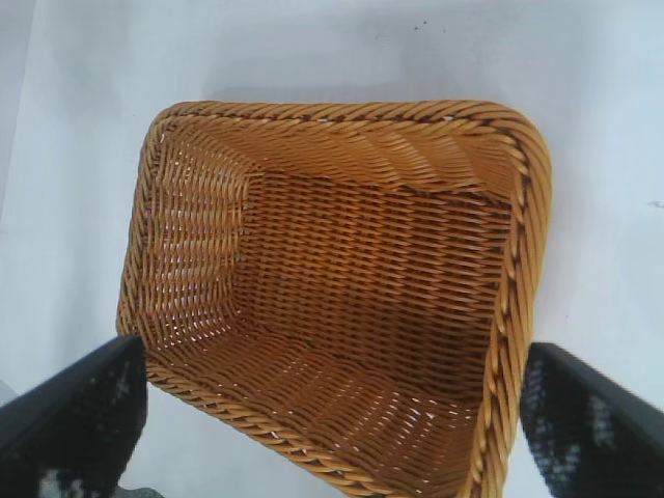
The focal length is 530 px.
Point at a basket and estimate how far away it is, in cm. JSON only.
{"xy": [333, 264], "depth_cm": 36.1}
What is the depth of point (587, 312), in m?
0.280
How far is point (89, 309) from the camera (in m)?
0.525
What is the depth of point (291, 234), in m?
0.383
